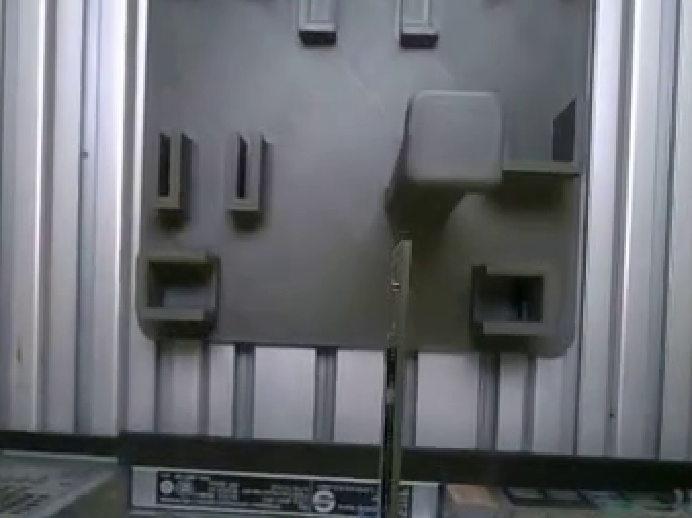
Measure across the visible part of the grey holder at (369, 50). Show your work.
Real size ≈ 20.0 cm
Opposite edges: (145, 97), (585, 117)
Size in the image = √((585 - 145)² + (117 - 97)²) = 440 px
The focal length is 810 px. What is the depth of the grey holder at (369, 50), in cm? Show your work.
Depth = focal length · real size / size in the image = 810 · 20.0 / 440 = 36.8 cm
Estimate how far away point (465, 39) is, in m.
0.37
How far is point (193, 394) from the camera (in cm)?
39.4
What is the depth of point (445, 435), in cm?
39.0
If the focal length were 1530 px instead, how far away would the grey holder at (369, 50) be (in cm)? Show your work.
Depth = focal length · real size / size in the image = 1530 · 20.0 / 440 = 69.5 cm
